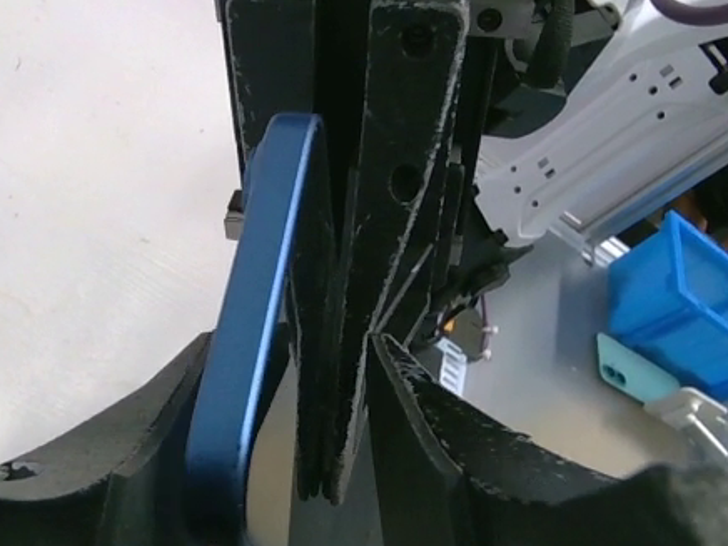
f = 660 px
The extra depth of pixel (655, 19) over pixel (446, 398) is 217 mm.
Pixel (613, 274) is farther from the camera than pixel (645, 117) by 443 mm.
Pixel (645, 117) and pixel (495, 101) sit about 247 mm from each other.
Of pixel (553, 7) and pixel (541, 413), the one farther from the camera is pixel (541, 413).
